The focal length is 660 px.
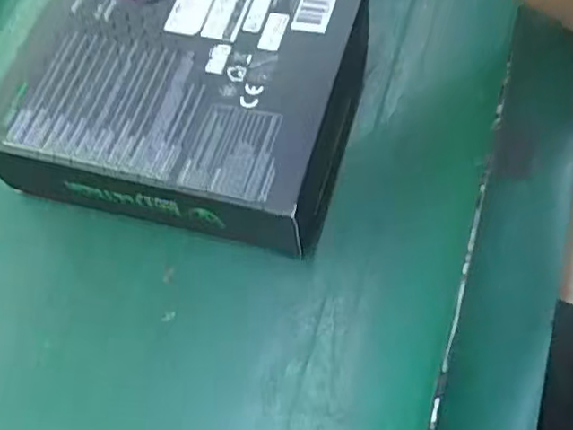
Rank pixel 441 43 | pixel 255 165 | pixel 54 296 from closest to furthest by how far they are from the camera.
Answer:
1. pixel 255 165
2. pixel 54 296
3. pixel 441 43

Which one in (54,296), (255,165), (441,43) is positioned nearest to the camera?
(255,165)

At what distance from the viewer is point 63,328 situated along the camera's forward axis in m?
0.375

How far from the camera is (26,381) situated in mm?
366

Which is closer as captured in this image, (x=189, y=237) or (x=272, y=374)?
(x=272, y=374)

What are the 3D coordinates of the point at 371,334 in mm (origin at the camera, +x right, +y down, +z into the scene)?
(47, 65, 359)

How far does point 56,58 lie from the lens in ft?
1.248

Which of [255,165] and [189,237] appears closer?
[255,165]

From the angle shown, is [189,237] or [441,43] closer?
[189,237]

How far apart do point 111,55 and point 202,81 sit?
0.181 feet

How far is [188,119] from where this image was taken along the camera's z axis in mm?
361

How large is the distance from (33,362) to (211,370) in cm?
9.7

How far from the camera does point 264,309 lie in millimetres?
366

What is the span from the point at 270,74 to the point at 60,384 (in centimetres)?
20.1

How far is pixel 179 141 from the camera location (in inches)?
14.02

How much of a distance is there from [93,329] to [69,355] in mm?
18

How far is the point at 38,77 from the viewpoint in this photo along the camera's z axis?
37.8cm

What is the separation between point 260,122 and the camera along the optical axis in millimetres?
351

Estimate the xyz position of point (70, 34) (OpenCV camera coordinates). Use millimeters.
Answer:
(-121, -102, 384)

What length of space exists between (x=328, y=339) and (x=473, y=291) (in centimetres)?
8.3

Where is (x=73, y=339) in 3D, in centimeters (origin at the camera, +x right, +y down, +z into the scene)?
(-11.5, 6.8, 37.2)

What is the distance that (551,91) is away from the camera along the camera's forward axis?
391 millimetres

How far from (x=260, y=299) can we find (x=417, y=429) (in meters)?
0.108
